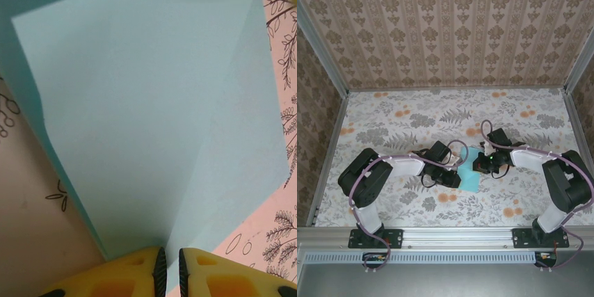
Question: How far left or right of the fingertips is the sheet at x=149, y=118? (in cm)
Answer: Roughly 0.7 cm to the left.

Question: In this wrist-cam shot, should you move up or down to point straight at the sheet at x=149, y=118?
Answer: Direction: up.

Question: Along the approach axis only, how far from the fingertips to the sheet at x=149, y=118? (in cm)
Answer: Close to 0.9 cm.

